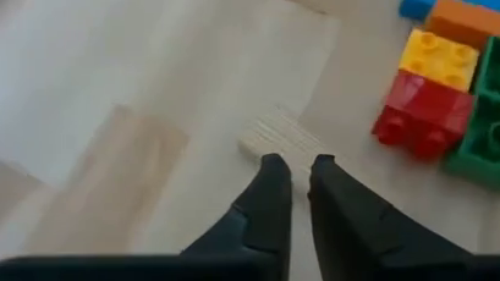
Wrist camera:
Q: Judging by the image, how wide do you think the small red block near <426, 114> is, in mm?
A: 31 mm
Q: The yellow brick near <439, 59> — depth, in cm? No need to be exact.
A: 18 cm
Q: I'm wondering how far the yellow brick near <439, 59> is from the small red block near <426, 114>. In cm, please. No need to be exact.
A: 4 cm
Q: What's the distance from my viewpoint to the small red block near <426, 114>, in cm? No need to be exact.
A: 16 cm
